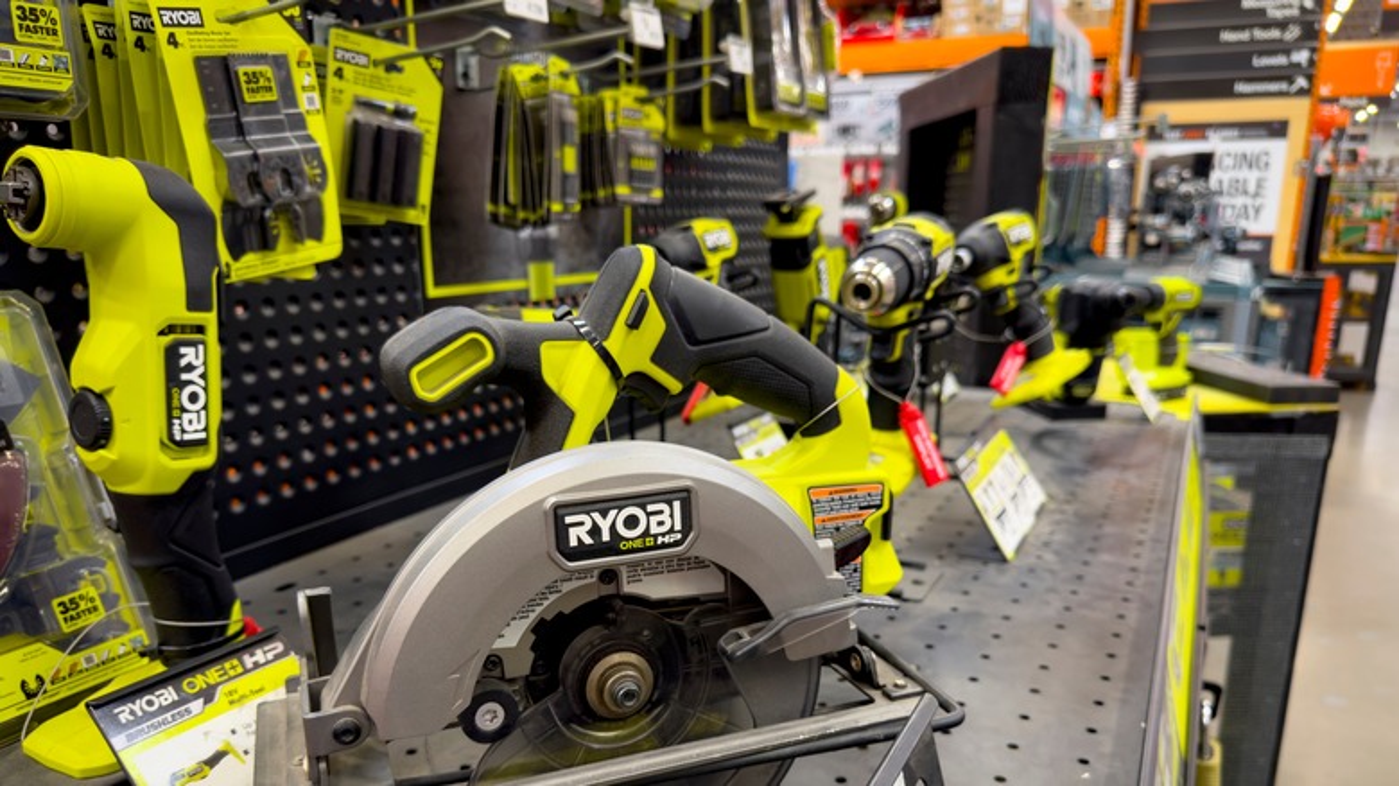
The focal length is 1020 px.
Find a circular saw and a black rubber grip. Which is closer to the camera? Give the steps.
Circular saw: pixel (623, 560), depth ≈ 37.6 cm
Black rubber grip: pixel (723, 343), depth ≈ 51.0 cm
Depths: 37.6 < 51.0
Answer: circular saw
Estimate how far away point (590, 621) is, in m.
0.394
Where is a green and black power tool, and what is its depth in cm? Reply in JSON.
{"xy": [895, 318], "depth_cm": 77.4}
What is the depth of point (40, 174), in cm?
40.5
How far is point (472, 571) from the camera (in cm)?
35.9
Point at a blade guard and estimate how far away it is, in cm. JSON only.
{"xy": [517, 566], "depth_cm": 36.5}
